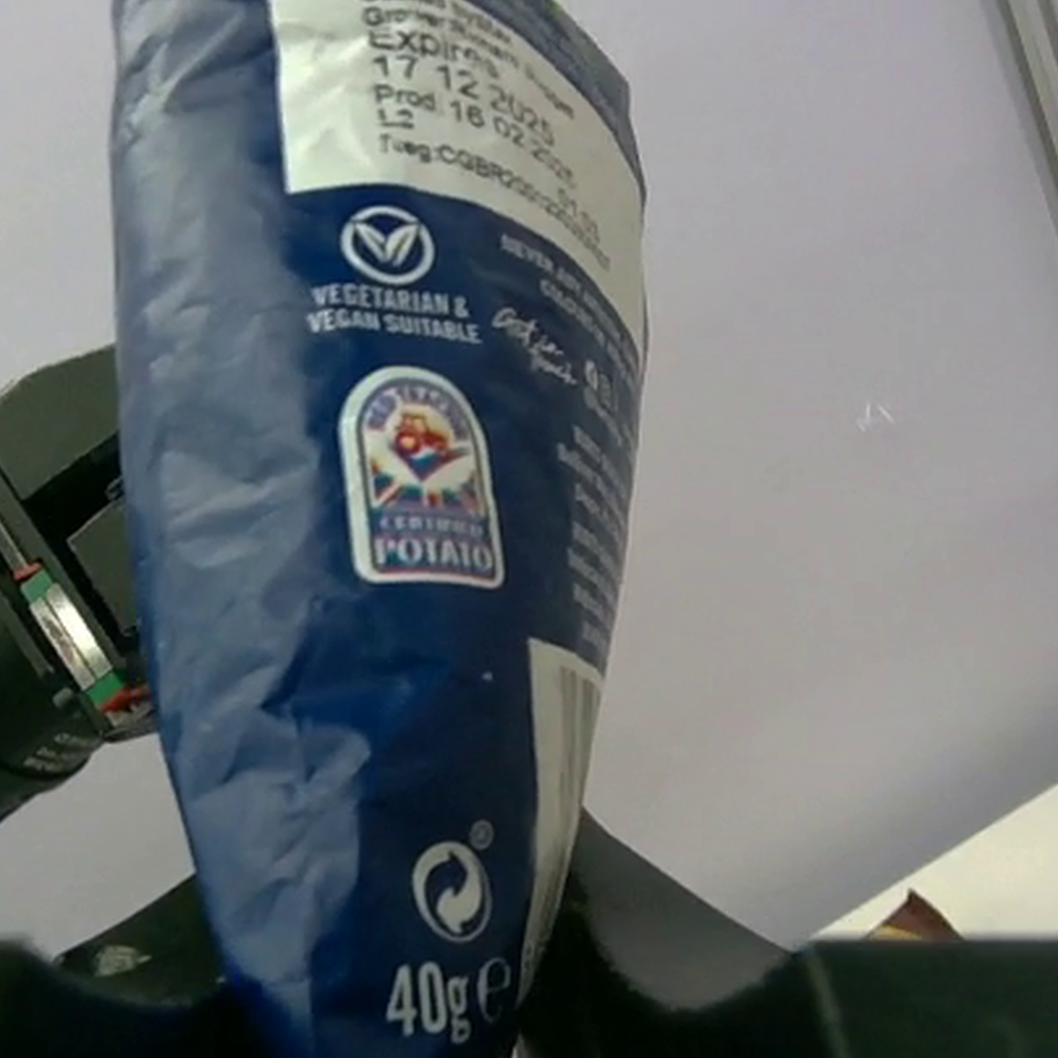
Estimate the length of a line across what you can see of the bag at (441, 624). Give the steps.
Physical span ≈ 4.1 cm
Edge pixels: (142, 624), (611, 624)
Apparent span = 611 − 142 = 469 px
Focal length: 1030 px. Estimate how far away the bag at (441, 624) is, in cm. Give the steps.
Depth = focal length × physical span ÷ apparent span = 1030 × 4.1 ÷ 469 = 9.0 cm
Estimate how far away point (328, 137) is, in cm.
8.4
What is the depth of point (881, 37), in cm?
63.2
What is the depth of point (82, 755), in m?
0.24
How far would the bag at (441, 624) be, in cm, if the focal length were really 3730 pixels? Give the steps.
Depth = focal length × physical span ÷ apparent span = 3730 × 4.1 ÷ 469 = 32.6 cm
